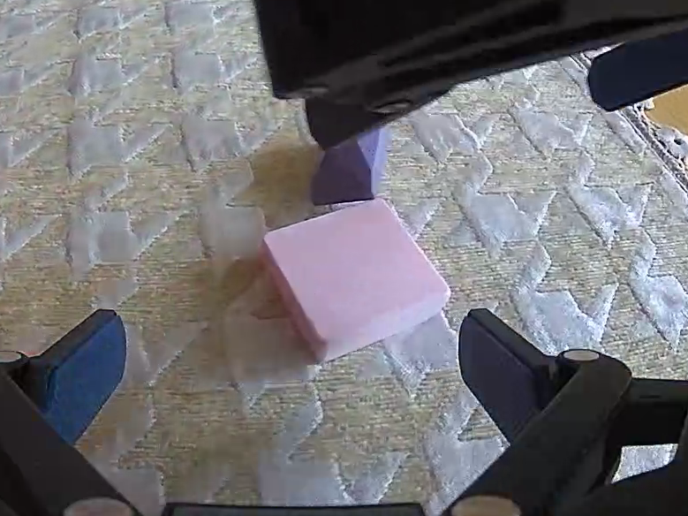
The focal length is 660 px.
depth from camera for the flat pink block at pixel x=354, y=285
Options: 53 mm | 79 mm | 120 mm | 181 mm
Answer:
181 mm
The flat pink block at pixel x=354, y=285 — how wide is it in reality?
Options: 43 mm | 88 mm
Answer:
43 mm
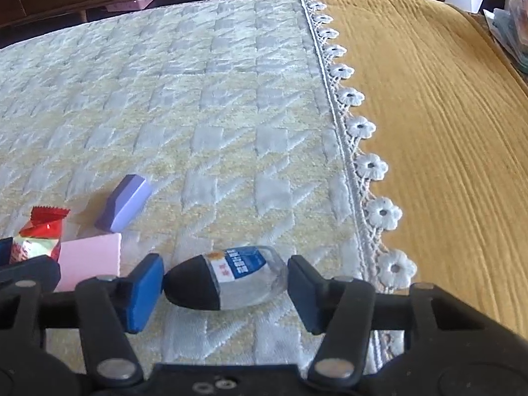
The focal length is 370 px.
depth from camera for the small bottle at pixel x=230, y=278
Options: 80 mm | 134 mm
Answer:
134 mm
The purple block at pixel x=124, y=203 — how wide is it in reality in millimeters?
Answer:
20 mm
